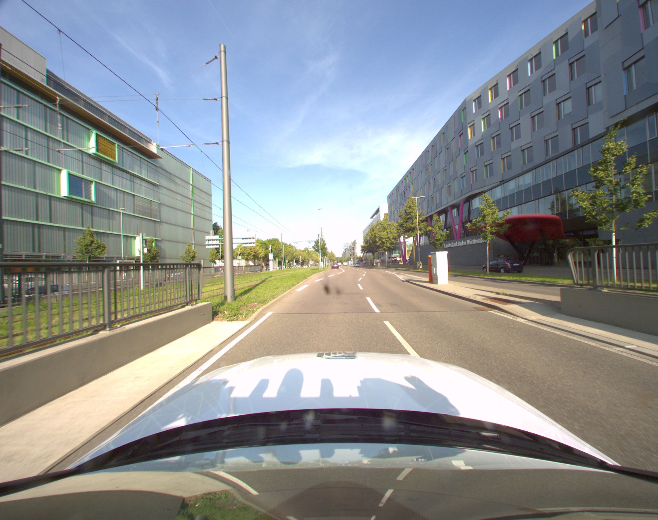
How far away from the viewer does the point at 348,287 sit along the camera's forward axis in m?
14.1

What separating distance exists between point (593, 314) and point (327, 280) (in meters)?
15.6

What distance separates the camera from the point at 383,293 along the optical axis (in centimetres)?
1123

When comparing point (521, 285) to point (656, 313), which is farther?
point (521, 285)

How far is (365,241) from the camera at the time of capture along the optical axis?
262 ft

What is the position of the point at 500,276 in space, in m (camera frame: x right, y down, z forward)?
(11.85, 1.26, 17.48)

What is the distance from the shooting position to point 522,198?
31.2 meters

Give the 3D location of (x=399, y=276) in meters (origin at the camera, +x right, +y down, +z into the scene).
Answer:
(6.14, 1.61, 22.77)

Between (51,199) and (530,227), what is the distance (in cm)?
5638

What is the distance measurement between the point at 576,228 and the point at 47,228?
2360 inches

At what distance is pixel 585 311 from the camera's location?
576 cm

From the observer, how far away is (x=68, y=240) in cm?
3198

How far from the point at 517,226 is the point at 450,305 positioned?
26.0 metres

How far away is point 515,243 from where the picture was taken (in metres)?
35.6

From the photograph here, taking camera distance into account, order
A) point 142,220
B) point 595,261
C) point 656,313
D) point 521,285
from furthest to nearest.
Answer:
point 142,220 → point 521,285 → point 595,261 → point 656,313

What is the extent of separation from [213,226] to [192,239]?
17.0 meters

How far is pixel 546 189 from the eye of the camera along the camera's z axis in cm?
2784

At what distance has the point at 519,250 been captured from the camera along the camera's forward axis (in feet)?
103

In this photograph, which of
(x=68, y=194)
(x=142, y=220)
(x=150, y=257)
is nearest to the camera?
(x=68, y=194)

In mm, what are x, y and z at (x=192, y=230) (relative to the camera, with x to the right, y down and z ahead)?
(-34546, -6816, 60218)

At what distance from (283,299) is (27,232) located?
37.4 meters

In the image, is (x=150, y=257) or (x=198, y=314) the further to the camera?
(x=150, y=257)

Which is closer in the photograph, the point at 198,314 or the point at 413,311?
the point at 198,314
